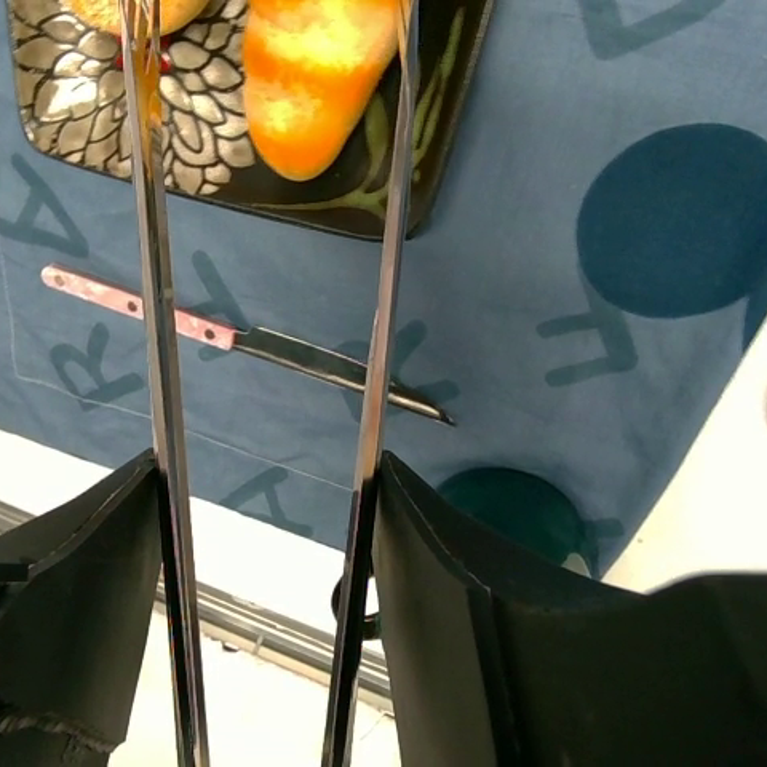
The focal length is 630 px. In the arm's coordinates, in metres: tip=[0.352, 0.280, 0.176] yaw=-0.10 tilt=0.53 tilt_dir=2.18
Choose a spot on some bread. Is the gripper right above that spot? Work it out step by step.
Bread: pixel (313, 74)
Spot straight below the gripper: (409, 276)
Offset right in the image: about -0.031 m
Offset up in the image: about 0.080 m
Image right, in the arm's axes = (cos(yaw), sin(yaw)) = (cos(-0.10), sin(-0.10)) = (0.995, -0.100)
Image up, in the arm's axes = (-sin(yaw), cos(yaw)) = (0.100, 0.995)
Move = offset right * image right + offset up * image up = -0.031 * (0.995, -0.100) + 0.080 * (0.100, 0.995) = (-0.023, 0.083) m
New position = tip + move = (0.352, 0.280) + (-0.023, 0.083) = (0.329, 0.363) m
Length of the move = sqrt((-0.023)^2 + 0.083^2) = 0.086 m
Lined up (within 0.02 m)? 0.086 >= 0.02, so no
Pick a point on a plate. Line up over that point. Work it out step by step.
Plate: pixel (88, 87)
Spot straight below the gripper: (409, 276)
Offset right in the image: about -0.145 m
Offset up in the image: about 0.074 m
Image right, in the arm's axes = (cos(yaw), sin(yaw)) = (cos(-0.10), sin(-0.10)) = (0.995, -0.100)
Image up, in the arm's axes = (-sin(yaw), cos(yaw)) = (0.100, 0.995)
Move = offset right * image right + offset up * image up = -0.145 * (0.995, -0.100) + 0.074 * (0.100, 0.995) = (-0.137, 0.088) m
New position = tip + move = (0.352, 0.280) + (-0.137, 0.088) = (0.215, 0.368) m
Length of the move = sqrt((-0.137)^2 + 0.088^2) = 0.163 m
Lined up already (within 0.02 m)? 0.163 >= 0.02, so no
